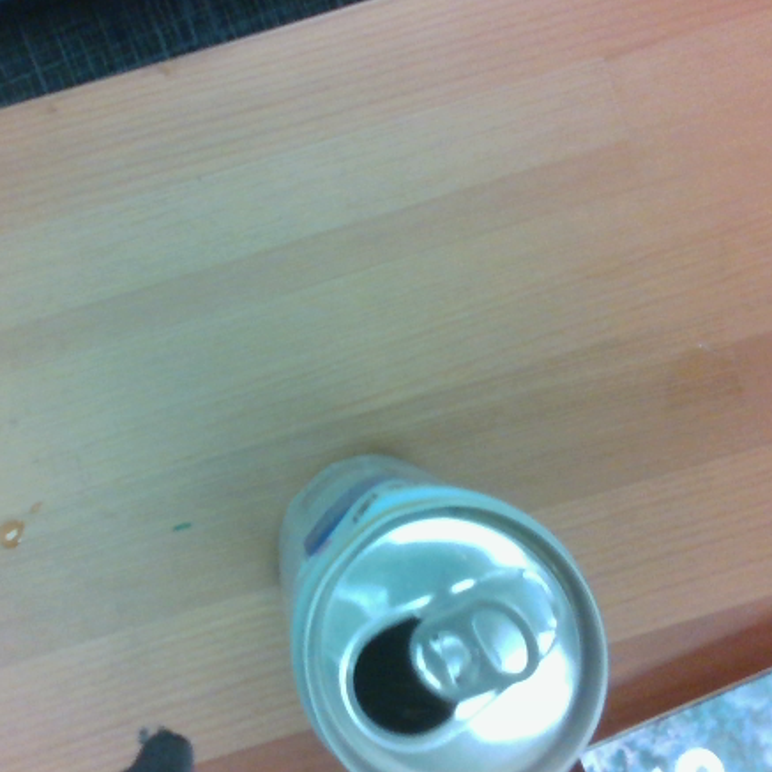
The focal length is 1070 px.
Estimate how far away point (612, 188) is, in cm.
32.4
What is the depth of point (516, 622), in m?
0.18
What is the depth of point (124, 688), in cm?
31.1
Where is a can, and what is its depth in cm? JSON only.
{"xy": [451, 656], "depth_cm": 18.4}
